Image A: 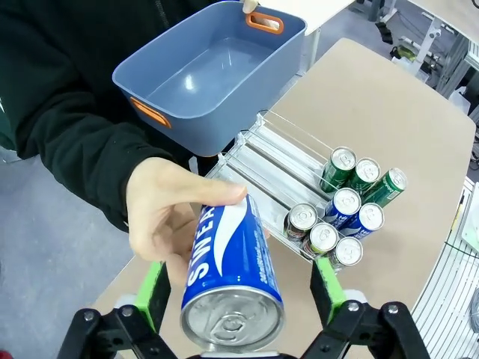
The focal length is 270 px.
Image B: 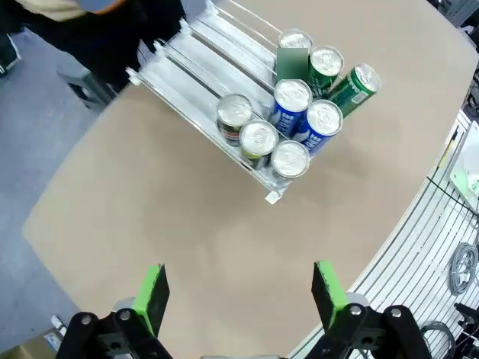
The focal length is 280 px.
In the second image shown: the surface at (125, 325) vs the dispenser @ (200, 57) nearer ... the surface at (125, 325)
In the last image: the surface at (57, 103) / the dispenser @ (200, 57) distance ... 1.461 m
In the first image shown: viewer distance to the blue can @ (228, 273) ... 0.135 m
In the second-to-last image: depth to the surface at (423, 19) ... 2.351 m
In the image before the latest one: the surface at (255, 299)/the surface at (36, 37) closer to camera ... the surface at (255, 299)
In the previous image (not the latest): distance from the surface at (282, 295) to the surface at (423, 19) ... 3.660 m
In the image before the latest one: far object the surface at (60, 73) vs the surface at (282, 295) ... the surface at (282, 295)
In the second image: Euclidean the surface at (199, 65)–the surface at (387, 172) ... 0.432 m
